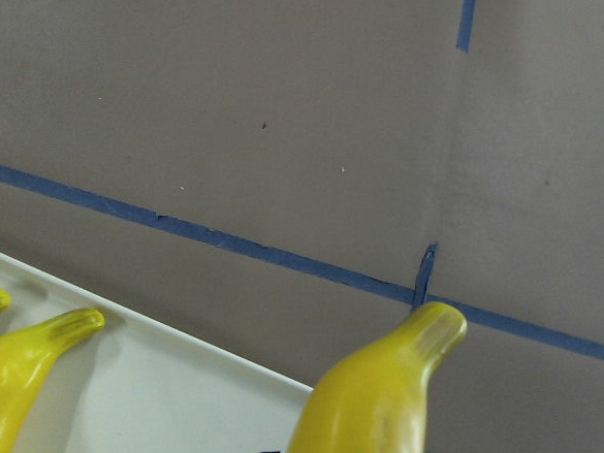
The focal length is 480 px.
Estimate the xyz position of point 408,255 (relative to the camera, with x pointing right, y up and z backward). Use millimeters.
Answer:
(67, -18, -301)

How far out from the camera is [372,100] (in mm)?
340

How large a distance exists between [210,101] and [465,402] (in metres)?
0.246

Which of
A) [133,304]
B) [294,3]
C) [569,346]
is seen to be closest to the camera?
[133,304]

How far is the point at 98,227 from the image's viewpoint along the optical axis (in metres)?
0.282

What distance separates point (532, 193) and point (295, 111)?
0.173 metres

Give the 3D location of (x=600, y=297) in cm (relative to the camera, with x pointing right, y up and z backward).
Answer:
(19.4, -4.6, -30.8)

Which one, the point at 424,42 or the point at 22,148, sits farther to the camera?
the point at 424,42

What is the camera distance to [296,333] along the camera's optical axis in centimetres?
27.4

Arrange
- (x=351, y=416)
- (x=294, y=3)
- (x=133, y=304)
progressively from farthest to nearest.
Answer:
(x=294, y=3) > (x=133, y=304) > (x=351, y=416)

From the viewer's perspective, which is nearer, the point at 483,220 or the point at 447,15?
the point at 483,220

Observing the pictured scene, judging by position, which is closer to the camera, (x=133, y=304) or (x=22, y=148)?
(x=133, y=304)

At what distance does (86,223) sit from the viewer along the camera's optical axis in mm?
282

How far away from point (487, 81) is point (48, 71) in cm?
31.0

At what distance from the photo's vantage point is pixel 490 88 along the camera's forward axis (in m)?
0.359

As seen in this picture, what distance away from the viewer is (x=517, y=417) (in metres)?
0.273

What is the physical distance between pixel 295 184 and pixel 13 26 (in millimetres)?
218

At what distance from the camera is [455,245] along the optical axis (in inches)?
12.11

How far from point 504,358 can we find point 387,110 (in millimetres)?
180

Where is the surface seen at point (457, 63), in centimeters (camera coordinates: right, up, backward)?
(11.9, 12.5, -36.3)

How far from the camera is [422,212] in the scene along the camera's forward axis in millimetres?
313

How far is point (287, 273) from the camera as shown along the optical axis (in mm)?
287

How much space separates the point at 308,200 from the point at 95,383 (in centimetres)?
15.7
